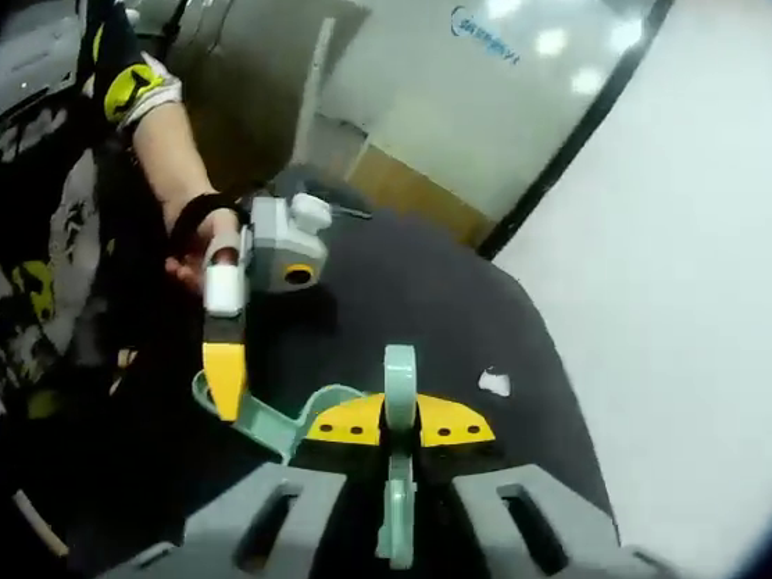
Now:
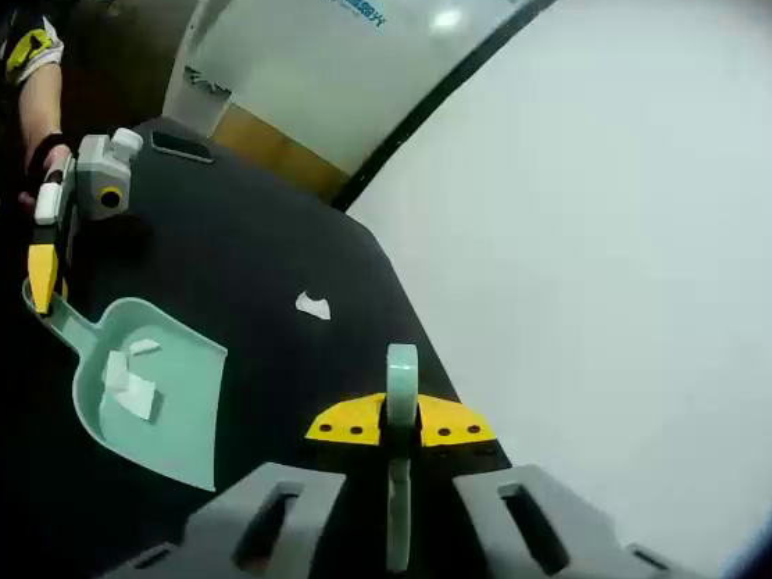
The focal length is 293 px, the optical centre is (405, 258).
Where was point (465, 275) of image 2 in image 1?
[623, 339]
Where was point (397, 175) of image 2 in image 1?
[548, 224]
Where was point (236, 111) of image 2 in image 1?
[375, 154]
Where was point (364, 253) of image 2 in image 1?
[524, 311]
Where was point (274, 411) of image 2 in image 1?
hidden
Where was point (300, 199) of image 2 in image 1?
[459, 254]
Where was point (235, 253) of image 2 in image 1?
[418, 330]
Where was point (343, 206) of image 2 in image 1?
[490, 255]
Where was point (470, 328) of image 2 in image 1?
[623, 393]
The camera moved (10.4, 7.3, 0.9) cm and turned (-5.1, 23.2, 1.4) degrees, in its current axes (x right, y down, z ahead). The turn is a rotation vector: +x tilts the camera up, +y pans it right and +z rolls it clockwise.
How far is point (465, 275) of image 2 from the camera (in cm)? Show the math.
In image 1: (623, 339)
Lens distortion: too large to triangulate
Depth ≈ 60.1 cm
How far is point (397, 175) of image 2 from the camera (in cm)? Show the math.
In image 1: (548, 224)
Lens distortion: too large to triangulate
Depth ≈ 90.6 cm
